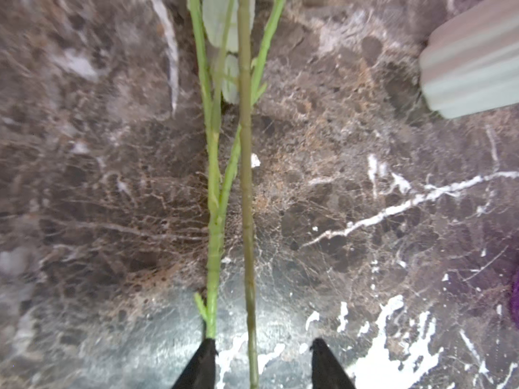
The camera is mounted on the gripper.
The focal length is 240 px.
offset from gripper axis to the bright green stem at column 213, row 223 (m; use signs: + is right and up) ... -0.03, +0.03
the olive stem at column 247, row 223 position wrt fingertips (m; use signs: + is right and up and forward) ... -0.01, +0.03, +0.05
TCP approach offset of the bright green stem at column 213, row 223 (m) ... 0.05
